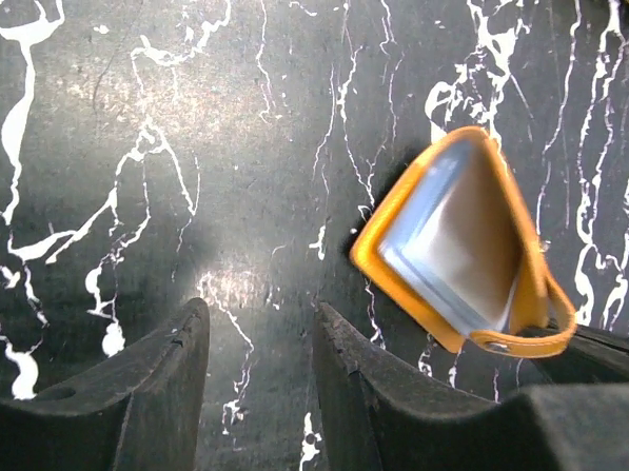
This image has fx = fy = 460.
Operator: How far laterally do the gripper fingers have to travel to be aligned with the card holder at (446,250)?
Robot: 8.7 centimeters to the right
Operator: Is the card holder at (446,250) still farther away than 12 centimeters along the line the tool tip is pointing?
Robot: No
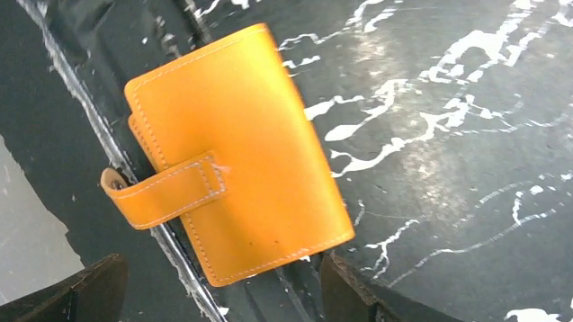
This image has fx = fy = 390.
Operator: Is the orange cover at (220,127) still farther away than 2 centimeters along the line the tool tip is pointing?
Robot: Yes
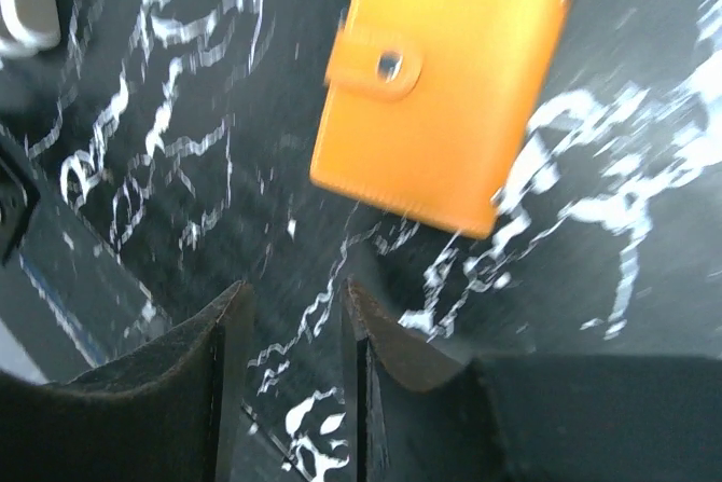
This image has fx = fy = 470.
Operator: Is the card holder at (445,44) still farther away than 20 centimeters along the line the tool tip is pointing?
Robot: No
